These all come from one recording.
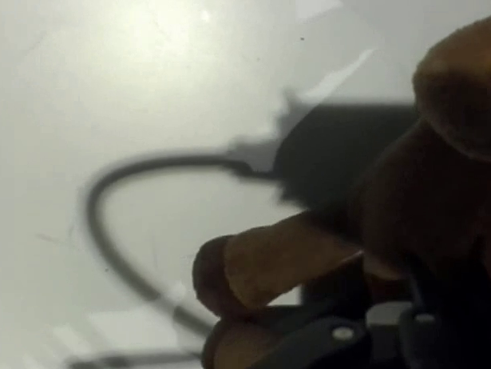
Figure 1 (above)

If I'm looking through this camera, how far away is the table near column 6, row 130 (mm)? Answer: It's about 239 millimetres away.
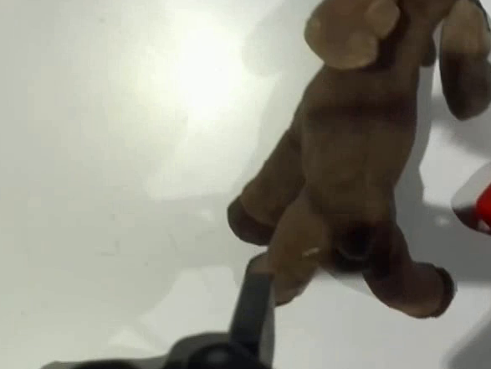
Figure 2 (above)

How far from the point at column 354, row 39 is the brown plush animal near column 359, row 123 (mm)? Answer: 41 millimetres
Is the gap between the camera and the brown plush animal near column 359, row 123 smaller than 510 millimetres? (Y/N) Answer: Y
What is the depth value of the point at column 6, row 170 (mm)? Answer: Roughly 372 millimetres from the viewpoint.
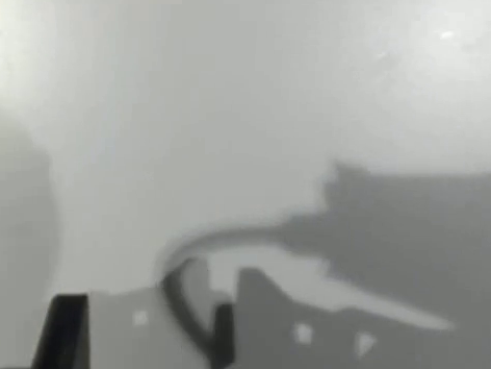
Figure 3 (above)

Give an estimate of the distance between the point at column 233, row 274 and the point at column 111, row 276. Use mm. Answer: Somewhere around 49 millimetres.
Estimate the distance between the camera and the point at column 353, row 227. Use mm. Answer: Depth: 309 millimetres.
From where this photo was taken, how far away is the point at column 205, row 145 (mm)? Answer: Maybe 300 millimetres.
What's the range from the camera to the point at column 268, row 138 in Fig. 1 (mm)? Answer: It's roughly 234 millimetres from the lens.
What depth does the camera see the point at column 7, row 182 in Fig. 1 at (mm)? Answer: It's roughly 243 millimetres from the lens.
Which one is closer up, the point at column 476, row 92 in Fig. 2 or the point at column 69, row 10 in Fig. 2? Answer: Should be the point at column 476, row 92 in Fig. 2.
